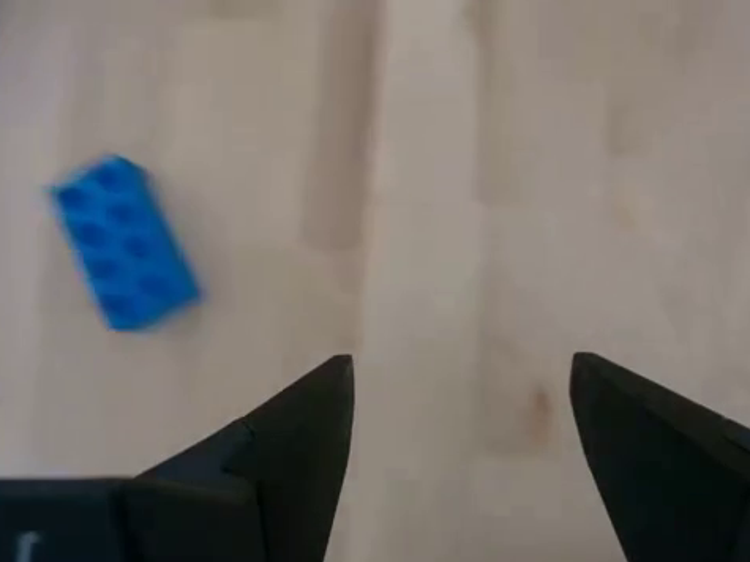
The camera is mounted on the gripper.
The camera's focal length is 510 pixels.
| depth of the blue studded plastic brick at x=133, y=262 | 19.2 centimetres |
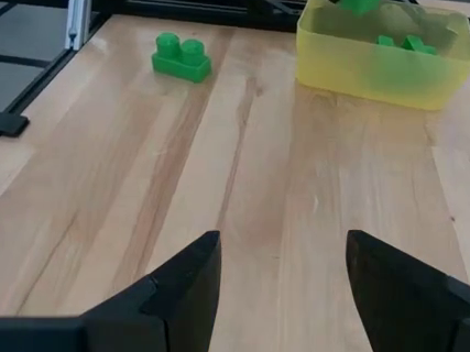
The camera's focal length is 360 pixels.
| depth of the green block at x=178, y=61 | 40.6 centimetres |
